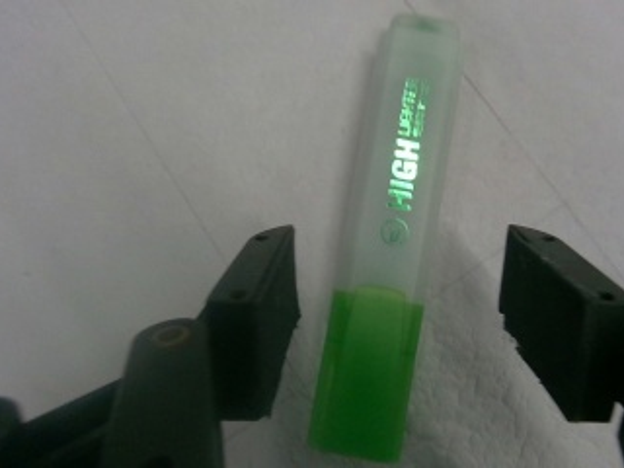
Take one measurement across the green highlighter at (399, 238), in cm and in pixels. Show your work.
Actual size ≈ 2.3 cm
Opposite edges: (347, 229), (431, 244)
Apparent size = √((431 - 347)² + (244 - 229)²) = 85 px
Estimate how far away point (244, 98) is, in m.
0.129
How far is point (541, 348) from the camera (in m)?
0.081
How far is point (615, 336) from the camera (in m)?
0.067
